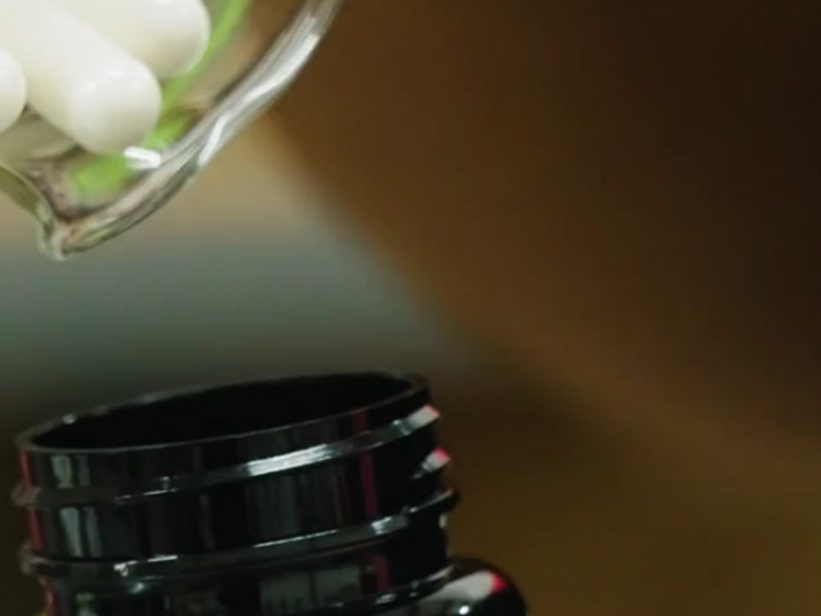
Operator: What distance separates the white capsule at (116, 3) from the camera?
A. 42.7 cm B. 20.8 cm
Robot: B. 20.8 cm
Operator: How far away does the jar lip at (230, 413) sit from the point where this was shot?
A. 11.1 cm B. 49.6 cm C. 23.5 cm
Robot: C. 23.5 cm
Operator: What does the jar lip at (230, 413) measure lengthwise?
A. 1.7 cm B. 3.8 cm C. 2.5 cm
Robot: B. 3.8 cm
